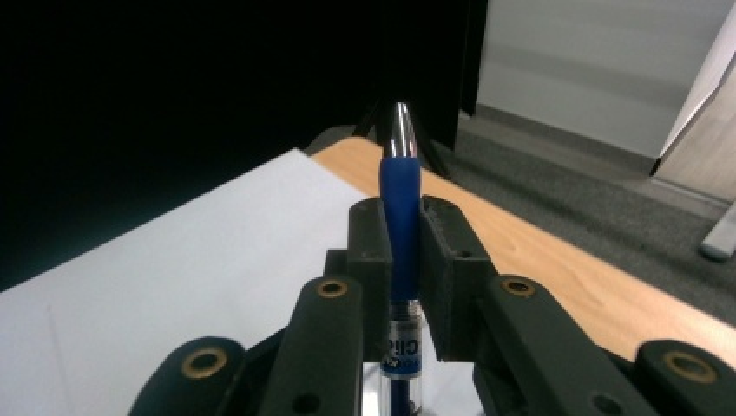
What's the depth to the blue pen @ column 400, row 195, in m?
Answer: Somewhere near 0.101 m.
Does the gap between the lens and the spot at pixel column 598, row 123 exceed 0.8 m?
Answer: Yep
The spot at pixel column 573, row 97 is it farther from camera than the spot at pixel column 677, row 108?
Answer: Yep
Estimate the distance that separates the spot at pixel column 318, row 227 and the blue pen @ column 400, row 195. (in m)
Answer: Roughly 0.287 m.
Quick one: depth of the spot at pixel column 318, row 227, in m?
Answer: Depth: 0.382 m.
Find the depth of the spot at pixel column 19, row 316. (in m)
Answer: Looks like 0.325 m.
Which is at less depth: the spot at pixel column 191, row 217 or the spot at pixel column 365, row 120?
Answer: The spot at pixel column 191, row 217 is nearer.
